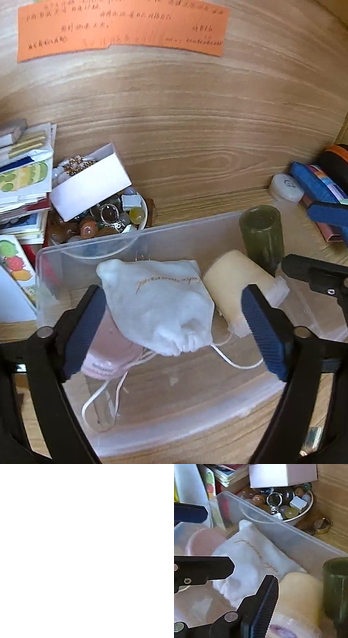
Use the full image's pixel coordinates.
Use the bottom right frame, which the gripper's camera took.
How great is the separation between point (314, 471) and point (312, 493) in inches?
1.73

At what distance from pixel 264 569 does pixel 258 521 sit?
70 mm

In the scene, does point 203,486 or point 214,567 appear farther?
point 203,486

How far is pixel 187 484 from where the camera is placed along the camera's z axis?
308 millimetres

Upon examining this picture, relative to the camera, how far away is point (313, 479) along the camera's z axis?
0.250 meters

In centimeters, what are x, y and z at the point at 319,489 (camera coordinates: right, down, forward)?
(8.7, -9.6, 27.2)

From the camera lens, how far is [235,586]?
0.195 meters

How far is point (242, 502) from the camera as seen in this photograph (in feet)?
0.806

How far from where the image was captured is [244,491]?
0.284m

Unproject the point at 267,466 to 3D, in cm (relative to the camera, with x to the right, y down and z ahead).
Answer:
(0.4, -10.7, 22.6)

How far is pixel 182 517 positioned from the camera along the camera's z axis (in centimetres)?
18.1

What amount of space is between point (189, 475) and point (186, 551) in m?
0.128

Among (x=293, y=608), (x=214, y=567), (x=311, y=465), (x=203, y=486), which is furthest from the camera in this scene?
(x=203, y=486)

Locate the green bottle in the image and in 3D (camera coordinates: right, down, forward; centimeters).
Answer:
[345, 590], at (6.8, 3.5, 14.4)

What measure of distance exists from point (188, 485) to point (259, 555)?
195mm

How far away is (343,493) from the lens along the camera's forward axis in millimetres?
247

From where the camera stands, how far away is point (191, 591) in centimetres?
25.7

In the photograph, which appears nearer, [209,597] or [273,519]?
[273,519]
